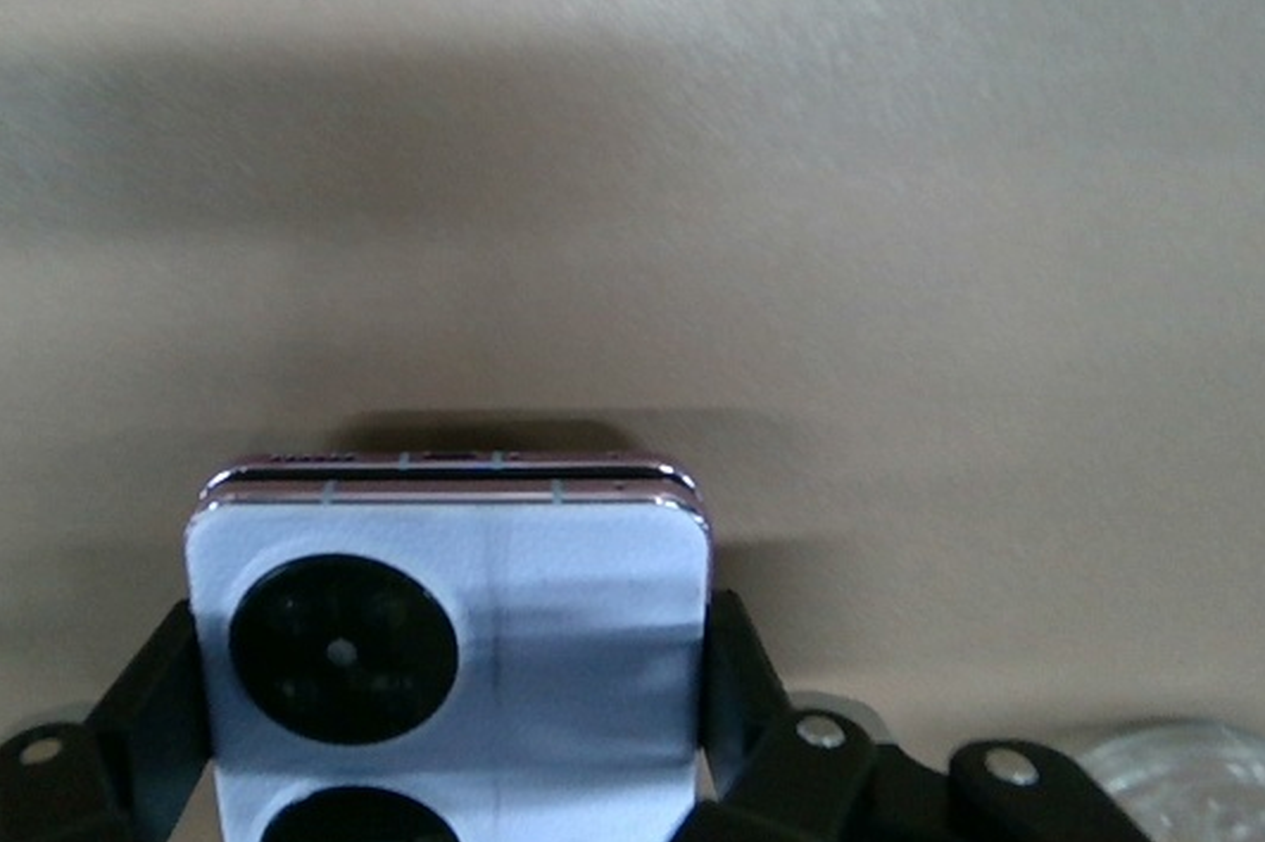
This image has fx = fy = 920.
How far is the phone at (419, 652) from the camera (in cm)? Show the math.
Physical size ≈ 7.1 cm
Edges: (203, 652), (700, 652)
Size in the image = 700 − 203 = 497 px
Distance from the camera = focal length × physical size / size in the image = 920 × 7.1 / 497 = 13.1 cm
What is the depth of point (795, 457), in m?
0.16
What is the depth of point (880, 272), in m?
0.15
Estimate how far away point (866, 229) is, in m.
0.15
